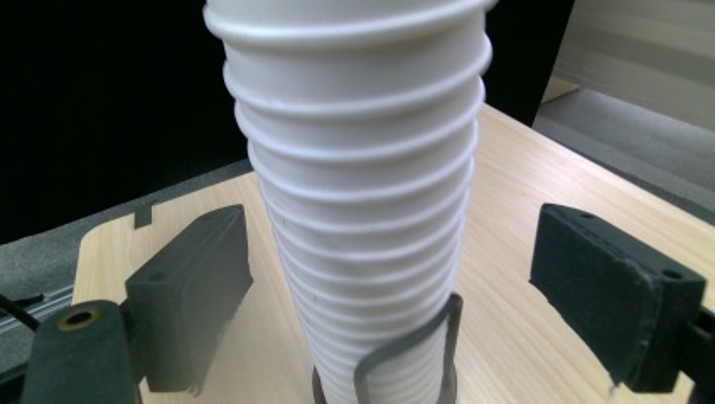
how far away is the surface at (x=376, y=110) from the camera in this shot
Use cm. 9.3cm
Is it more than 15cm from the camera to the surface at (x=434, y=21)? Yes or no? no
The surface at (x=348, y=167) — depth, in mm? 104mm
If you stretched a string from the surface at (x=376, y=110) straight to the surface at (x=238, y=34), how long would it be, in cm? 3.8cm
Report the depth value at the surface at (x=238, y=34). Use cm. 8.8cm
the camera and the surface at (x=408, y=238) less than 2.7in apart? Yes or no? no
